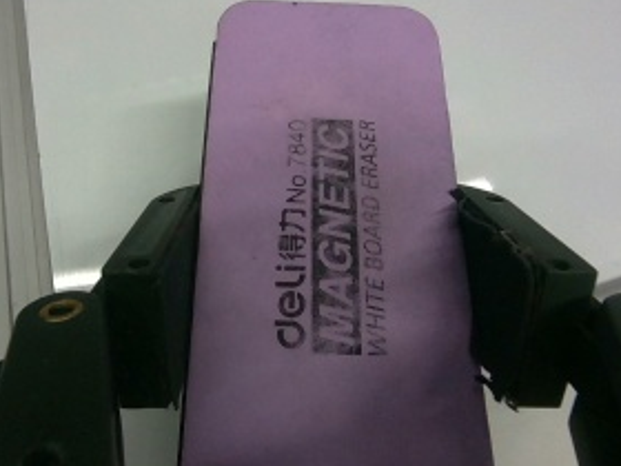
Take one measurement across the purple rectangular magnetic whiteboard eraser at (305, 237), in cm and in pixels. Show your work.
Physical span ≈ 4.5 cm
Opposite edges: (200, 237), (457, 237)
Apparent span = 457 - 200 = 257 px
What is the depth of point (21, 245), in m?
0.136
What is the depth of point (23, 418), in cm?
4.7
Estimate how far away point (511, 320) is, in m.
0.069
